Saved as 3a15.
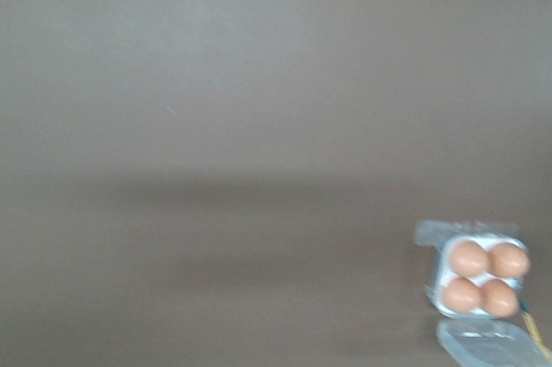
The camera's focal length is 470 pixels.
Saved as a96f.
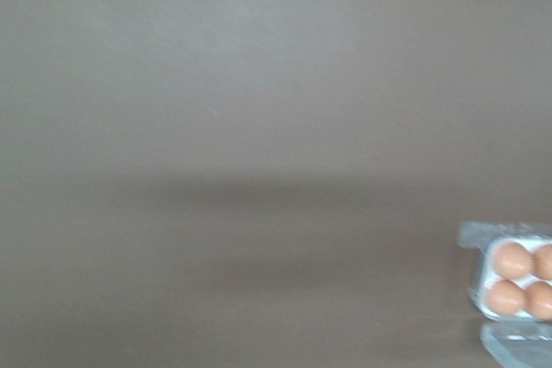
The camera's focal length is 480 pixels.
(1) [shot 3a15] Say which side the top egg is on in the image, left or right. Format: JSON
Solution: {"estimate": "right"}
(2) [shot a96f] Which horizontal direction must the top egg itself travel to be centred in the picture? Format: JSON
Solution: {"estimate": "left"}
